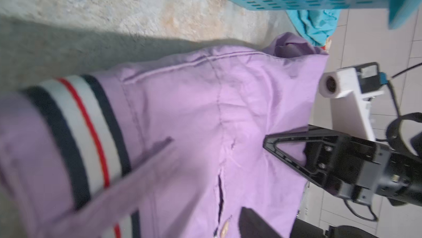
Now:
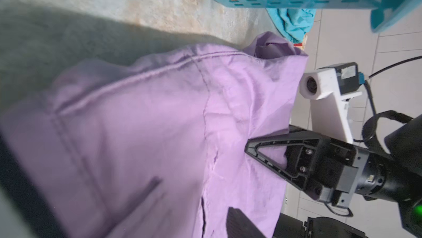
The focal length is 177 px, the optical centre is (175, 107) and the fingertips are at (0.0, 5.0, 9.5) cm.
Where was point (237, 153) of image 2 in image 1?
[255, 145]
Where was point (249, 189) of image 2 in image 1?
[267, 183]
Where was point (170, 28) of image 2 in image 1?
[197, 26]
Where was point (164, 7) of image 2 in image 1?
[193, 8]
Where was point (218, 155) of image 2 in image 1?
[235, 143]
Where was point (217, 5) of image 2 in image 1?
[238, 8]
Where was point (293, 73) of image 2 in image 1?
[312, 71]
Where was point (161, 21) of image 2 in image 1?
[190, 19]
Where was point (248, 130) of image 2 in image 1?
[265, 125]
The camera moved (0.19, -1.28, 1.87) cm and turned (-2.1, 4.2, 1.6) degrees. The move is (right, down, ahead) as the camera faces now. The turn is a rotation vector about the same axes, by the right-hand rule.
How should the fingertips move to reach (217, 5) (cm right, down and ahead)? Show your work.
Match in image 1: (238, 8)
Lens distortion: small
Corrected for the turn = (238, 8) rotated by (2.1, -4.2, -1.6) degrees = (222, 0)
Shift in x = 222 − 217 = 5 px, too small to triangulate
Depth ≈ 14.9 cm
Right of the camera ≈ 3.6 cm
Down from the camera ≈ -8.1 cm
From the fingertips = (right, down, depth) − fingertips = (3.6, -8.1, 14.9) − (0.0, 5.0, 9.5) = (3.6, -13.1, 5.4) cm
Between the fingers? no
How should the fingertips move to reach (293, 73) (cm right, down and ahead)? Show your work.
Match in image 1: (312, 71)
Lens distortion: small, but non-square pixels can throw off triangulation
Depth ≈ 18.9 cm
Right of the camera ≈ 12.7 cm
Down from the camera ≈ -3.5 cm
From the fingertips = (right, down, depth) − fingertips = (12.7, -3.5, 18.9) − (0.0, 5.0, 9.5) = (12.7, -8.5, 9.4) cm
Between the fingers? no
